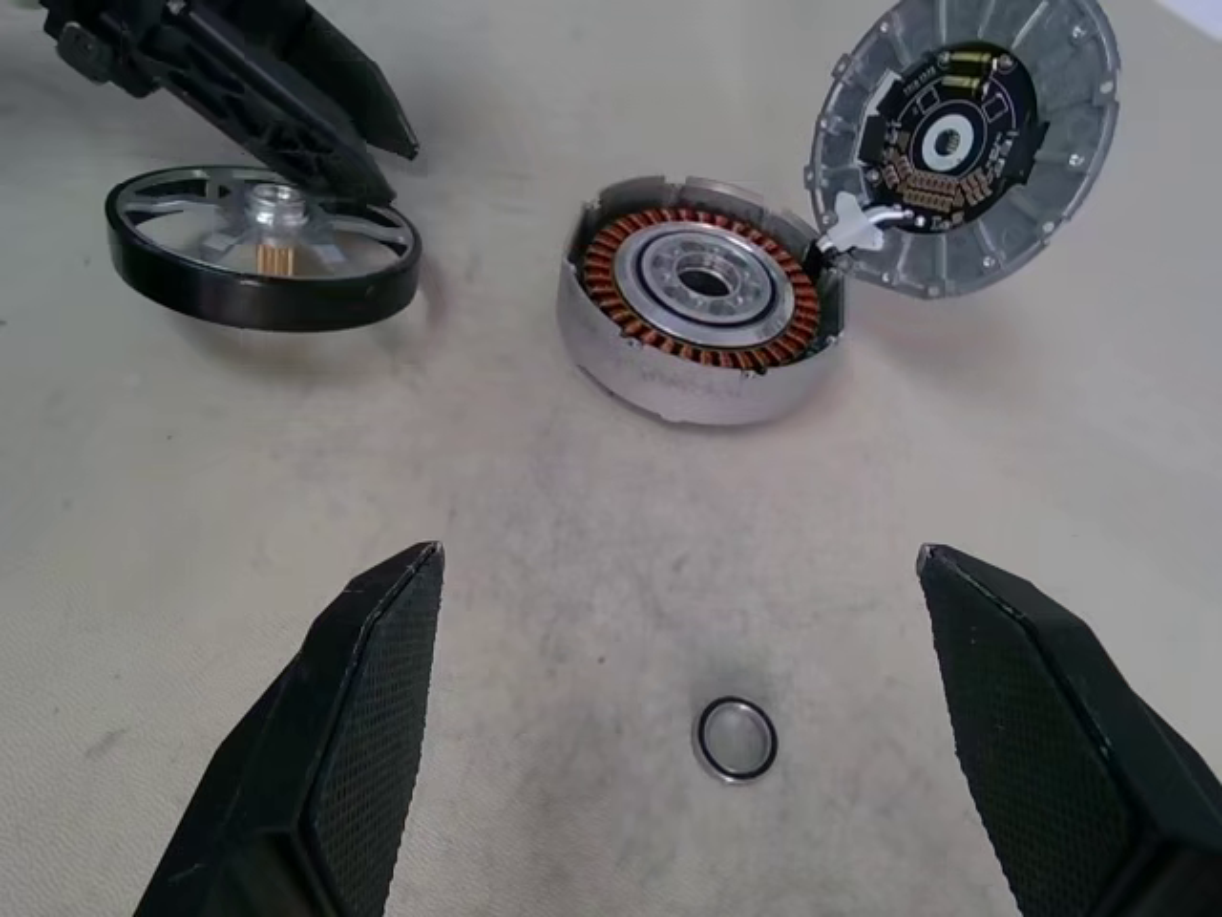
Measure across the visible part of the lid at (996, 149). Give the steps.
Real span ~ 8.4 cm
Opposite edges: (814, 149), (1108, 149)
Span in pixels = 1108 - 814 = 294 px
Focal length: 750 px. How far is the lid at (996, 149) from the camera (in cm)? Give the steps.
Depth = focal length * real span / span in pixels = 750 * 8.4 / 294 = 21.4 cm
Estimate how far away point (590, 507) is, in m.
0.204
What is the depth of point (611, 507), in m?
0.205
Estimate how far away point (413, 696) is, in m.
0.091
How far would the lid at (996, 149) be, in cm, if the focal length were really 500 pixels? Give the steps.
Depth = focal length * real span / span in pixels = 500 * 8.4 / 294 = 14.3 cm
